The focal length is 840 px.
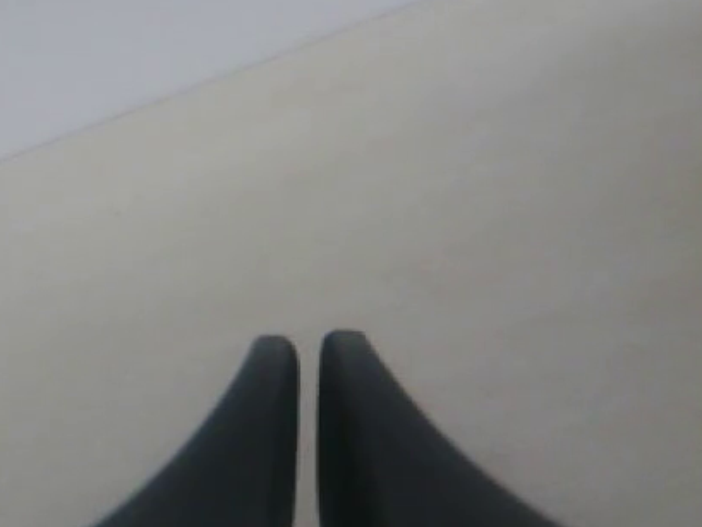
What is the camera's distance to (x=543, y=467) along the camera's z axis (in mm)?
323

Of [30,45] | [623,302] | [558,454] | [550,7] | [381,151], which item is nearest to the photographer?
[558,454]

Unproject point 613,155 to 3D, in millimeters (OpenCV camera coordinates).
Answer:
(133, -55, 437)

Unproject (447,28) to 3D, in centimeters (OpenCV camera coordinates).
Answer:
(7.1, -17.3, 61.6)

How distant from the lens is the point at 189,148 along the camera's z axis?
0.618 metres

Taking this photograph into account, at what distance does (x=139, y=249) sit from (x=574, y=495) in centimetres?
32.2

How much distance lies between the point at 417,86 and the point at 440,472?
504 millimetres

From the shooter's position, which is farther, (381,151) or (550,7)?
(550,7)

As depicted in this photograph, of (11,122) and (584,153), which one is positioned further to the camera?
(11,122)

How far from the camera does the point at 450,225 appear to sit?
0.442 m

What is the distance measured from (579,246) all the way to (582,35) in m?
0.200

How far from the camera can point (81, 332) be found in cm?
48.6

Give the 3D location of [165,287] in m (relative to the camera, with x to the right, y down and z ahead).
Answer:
(-0.108, 0.014, 0.490)

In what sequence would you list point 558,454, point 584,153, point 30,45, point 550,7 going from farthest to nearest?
point 30,45 → point 550,7 → point 584,153 → point 558,454

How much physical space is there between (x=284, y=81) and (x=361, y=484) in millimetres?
591

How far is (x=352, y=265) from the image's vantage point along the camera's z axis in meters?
0.446

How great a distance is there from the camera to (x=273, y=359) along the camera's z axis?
0.106 m

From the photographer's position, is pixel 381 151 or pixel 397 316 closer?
pixel 397 316

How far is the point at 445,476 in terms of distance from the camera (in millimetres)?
83

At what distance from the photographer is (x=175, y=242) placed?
52.3 centimetres

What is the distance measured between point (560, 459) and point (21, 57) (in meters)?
0.543

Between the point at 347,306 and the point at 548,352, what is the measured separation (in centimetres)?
10.6

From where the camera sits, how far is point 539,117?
0.487m
